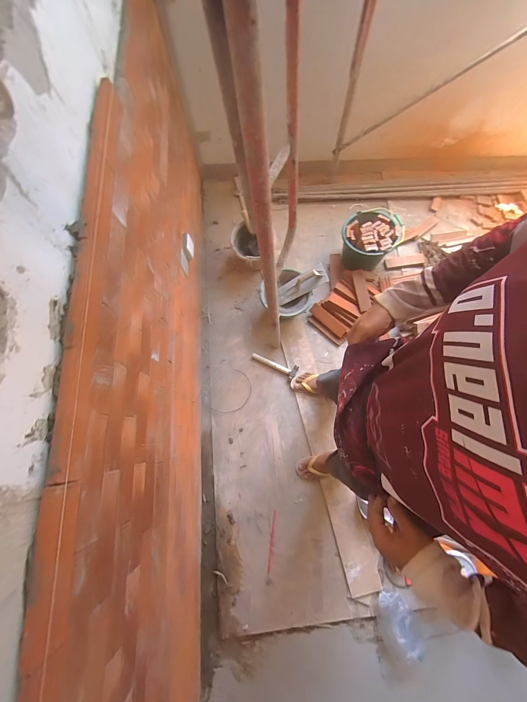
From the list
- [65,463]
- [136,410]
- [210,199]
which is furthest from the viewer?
[210,199]

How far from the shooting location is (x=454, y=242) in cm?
142.8

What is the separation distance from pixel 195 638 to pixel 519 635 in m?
1.33

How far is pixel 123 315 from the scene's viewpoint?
0.68 metres

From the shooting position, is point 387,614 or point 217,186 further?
point 217,186

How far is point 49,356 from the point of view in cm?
48.1

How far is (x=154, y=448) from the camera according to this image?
2.574 feet

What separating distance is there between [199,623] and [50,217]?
149.8cm

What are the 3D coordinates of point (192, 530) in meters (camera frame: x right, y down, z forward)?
(-0.321, 0.829, 1.197)

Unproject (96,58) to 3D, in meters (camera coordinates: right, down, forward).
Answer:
(-0.399, -0.702, 0.708)

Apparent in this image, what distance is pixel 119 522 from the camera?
0.58 m

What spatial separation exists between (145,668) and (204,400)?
0.91 meters

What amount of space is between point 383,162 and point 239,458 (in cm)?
196.1

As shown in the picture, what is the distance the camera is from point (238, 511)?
1.20 metres

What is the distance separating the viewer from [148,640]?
64.5cm

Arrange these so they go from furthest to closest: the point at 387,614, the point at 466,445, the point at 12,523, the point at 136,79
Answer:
the point at 387,614, the point at 136,79, the point at 12,523, the point at 466,445

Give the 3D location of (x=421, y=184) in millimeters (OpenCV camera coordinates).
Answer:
(1044, -1084, 1762)

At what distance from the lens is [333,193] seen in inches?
68.89

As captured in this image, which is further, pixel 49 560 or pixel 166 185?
pixel 166 185

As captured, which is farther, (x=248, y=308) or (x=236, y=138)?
(x=248, y=308)

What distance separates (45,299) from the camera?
19.19 inches

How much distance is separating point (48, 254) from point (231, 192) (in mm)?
1507

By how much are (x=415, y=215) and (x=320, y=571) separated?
2.03 m
